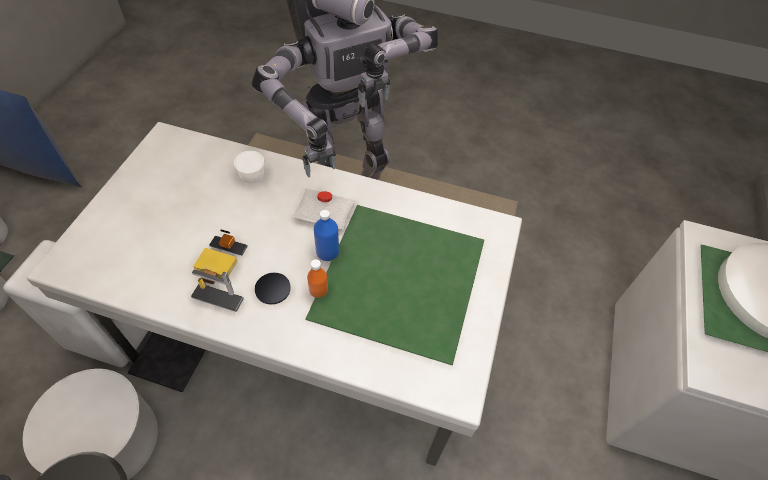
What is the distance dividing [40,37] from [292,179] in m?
2.55

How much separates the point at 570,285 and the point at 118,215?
7.627 feet

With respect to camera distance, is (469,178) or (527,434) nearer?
(527,434)

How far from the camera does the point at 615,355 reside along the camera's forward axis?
2.71 metres

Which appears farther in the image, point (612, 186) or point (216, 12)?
point (216, 12)

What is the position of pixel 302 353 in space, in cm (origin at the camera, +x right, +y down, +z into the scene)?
(-27.8, 38.7, 182.4)

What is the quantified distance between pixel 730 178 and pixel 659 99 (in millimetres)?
829

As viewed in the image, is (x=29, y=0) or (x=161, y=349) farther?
(x=29, y=0)

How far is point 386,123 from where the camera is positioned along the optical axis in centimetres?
374.8

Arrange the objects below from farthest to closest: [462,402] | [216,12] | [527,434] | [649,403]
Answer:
[216,12] > [527,434] > [649,403] > [462,402]

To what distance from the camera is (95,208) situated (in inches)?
84.59

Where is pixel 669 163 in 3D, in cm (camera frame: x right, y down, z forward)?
(194.3, -52.1, 363.7)

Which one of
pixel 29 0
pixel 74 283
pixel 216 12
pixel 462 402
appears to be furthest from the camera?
pixel 216 12

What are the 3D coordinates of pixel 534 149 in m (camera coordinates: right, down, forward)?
(1.031, -0.620, 3.660)

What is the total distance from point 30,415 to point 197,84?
8.296 ft

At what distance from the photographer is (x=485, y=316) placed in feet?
6.36

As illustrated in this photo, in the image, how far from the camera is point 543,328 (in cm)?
286.0

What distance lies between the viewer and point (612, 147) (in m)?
3.71

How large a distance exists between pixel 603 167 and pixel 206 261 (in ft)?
8.94

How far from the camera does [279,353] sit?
1.82 meters

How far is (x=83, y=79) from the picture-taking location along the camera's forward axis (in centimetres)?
388.3

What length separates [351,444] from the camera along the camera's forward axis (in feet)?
8.09

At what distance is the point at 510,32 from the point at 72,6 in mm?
3325
